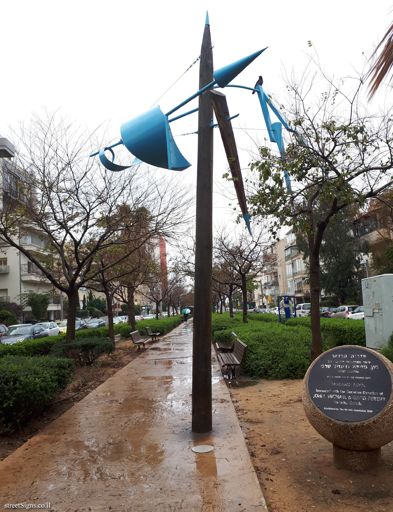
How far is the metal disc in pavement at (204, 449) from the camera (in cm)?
484.4
